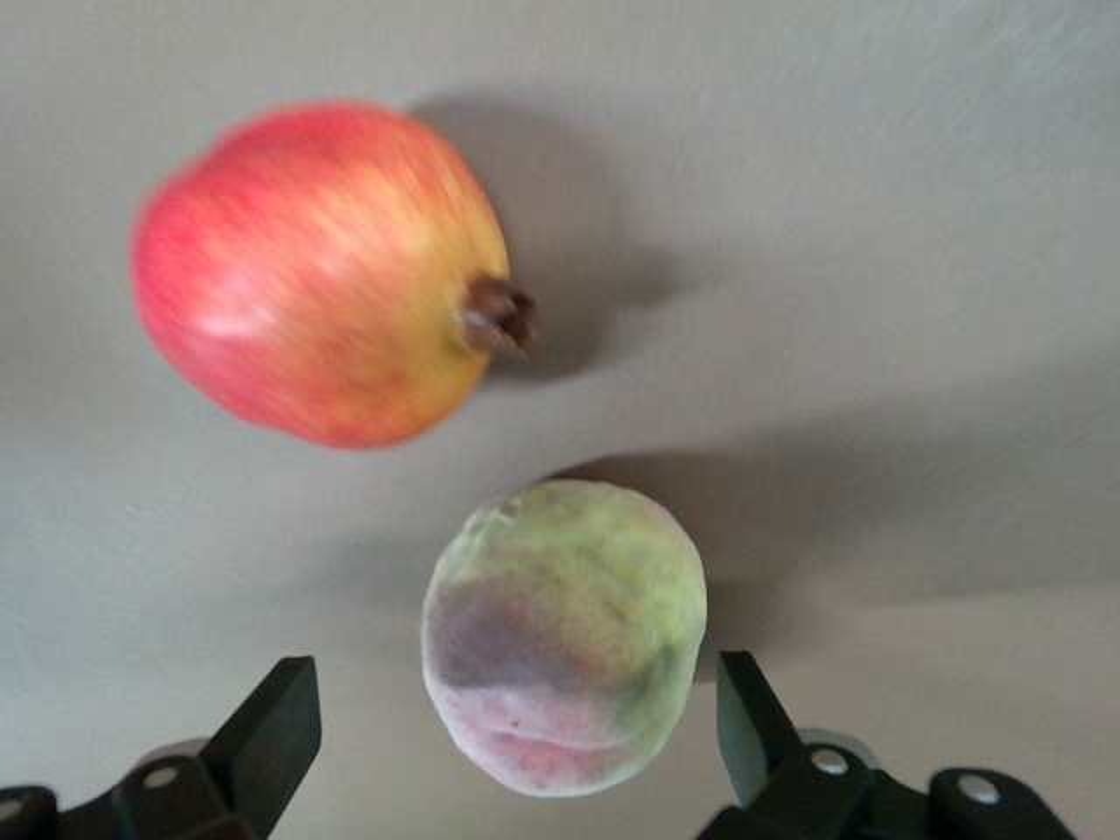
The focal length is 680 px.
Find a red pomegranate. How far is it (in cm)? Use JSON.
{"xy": [315, 270], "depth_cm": 12.1}
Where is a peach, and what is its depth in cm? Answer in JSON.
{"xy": [564, 634], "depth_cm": 14.5}
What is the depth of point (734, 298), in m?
0.17
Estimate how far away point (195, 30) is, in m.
0.18
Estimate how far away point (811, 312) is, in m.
0.16
